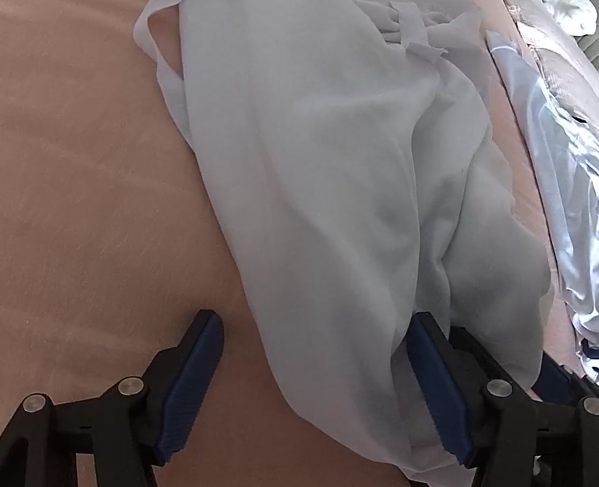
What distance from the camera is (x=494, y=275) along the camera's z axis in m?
0.102

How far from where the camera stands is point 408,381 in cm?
10.3

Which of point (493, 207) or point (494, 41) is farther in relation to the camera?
point (494, 41)

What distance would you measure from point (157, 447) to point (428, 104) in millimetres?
142

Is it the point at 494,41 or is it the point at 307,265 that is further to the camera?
the point at 494,41

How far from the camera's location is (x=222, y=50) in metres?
0.121

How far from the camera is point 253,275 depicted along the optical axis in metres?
0.113

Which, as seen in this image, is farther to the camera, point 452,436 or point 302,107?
point 302,107

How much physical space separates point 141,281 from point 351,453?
10.6 centimetres

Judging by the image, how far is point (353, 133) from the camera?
10.4cm

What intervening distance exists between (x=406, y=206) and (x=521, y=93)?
0.348 meters

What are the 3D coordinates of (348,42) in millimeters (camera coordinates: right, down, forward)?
(18, -78, 118)

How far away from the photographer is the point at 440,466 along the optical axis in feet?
0.342

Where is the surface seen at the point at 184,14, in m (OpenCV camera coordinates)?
(-0.055, -0.105, 0.130)

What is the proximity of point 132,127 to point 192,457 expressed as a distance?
0.385 ft

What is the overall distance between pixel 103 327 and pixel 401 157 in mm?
109

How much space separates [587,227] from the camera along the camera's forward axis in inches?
10.30

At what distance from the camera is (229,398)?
11.0 centimetres

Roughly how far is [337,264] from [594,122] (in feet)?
2.363

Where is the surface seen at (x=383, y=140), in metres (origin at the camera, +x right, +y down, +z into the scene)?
(0.027, -0.033, 0.106)

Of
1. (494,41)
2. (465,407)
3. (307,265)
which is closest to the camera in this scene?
(465,407)

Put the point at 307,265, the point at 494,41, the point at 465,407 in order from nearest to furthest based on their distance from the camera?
the point at 465,407
the point at 307,265
the point at 494,41

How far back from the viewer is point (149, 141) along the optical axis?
116mm
